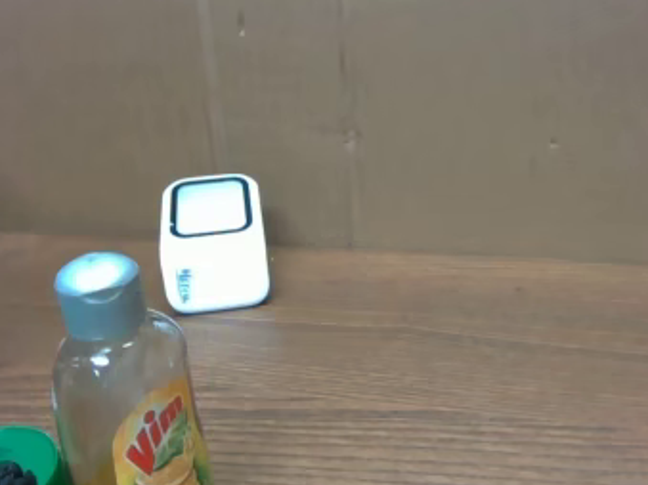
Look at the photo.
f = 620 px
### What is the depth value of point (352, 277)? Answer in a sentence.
Looking through the camera, point (352, 277) is about 59.3 cm away.

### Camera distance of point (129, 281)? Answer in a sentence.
In this image, the depth of point (129, 281) is roughly 24.3 cm.

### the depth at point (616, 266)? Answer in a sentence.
Judging by eye, point (616, 266) is 56.9 cm from the camera.

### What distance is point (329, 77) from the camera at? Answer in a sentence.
Judging by eye, point (329, 77) is 59.5 cm from the camera.

